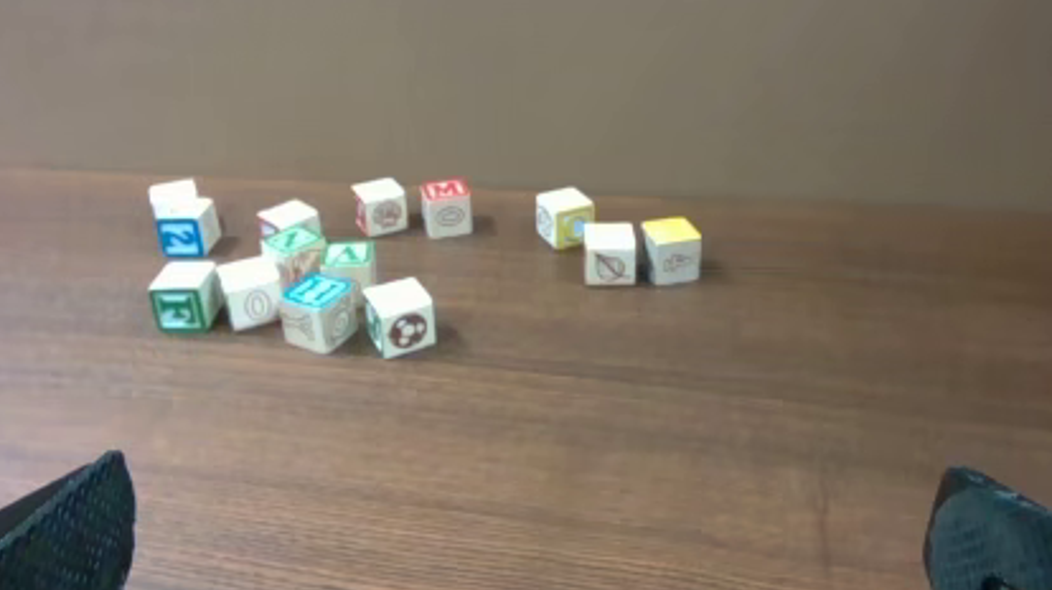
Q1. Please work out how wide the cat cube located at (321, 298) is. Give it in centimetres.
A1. roughly 4.1 cm

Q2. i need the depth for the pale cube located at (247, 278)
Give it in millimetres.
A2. 468 mm from the camera.

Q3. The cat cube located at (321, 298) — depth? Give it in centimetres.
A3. About 44.7 cm from the camera.

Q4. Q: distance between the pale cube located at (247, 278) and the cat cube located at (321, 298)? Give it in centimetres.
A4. Straight line: 5.3 cm.

